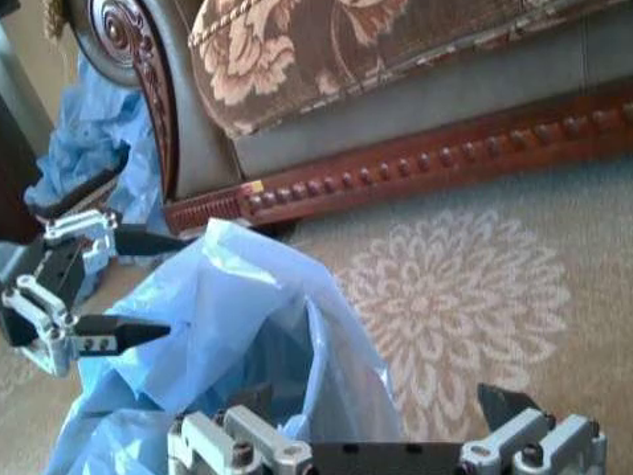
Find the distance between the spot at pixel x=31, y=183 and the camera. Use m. 2.061 meters
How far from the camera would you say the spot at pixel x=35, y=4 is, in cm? 201.3 centimeters
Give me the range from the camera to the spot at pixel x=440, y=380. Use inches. 22.8 inches
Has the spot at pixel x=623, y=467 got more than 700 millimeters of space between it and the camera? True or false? false
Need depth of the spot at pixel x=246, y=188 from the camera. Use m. 0.957 meters
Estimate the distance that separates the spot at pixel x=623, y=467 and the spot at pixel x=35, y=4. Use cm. 242.2 centimeters
